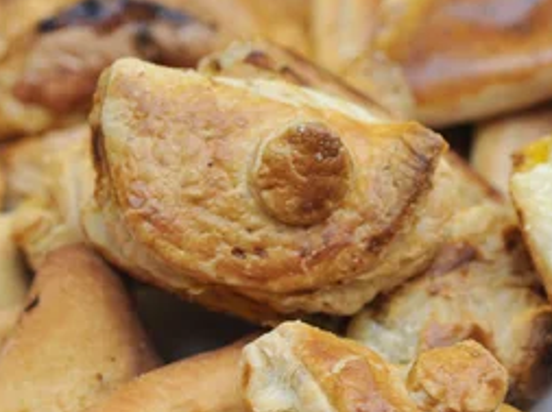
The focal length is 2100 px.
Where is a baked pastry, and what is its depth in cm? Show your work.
Location: (260, 190)
Edge pixels: (94, 155), (444, 229)
Size in the image = sqrt((444 - 94)^2 + (229 - 155)^2) = 358 px
Real size ≈ 11.5 cm
Depth = focal length * real size / size in the image = 2100 * 11.5 / 358 = 67.5 cm
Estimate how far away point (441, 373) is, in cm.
64.9
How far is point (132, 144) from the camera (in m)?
0.673
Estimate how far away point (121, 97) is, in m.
0.675
